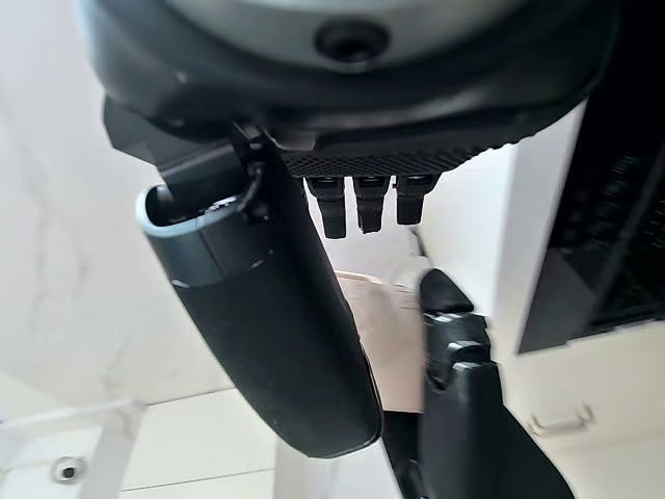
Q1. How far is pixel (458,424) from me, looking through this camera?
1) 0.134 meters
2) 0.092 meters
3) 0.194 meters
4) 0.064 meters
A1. 1) 0.134 meters

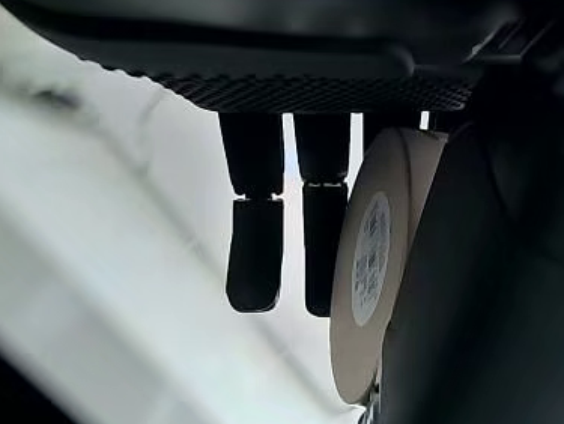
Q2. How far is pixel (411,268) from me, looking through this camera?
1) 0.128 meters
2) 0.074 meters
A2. 2) 0.074 meters

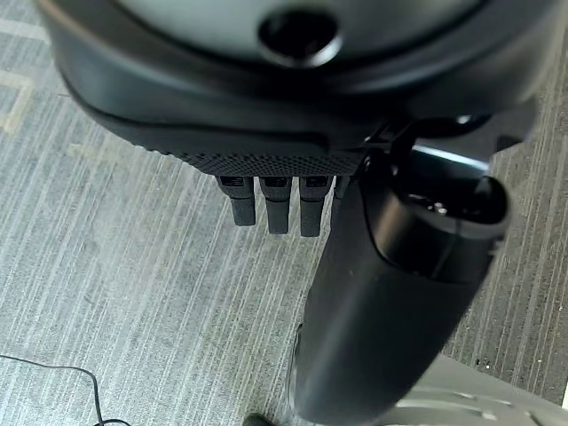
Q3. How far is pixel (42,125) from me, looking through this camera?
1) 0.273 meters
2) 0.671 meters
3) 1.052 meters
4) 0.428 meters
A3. 2) 0.671 meters

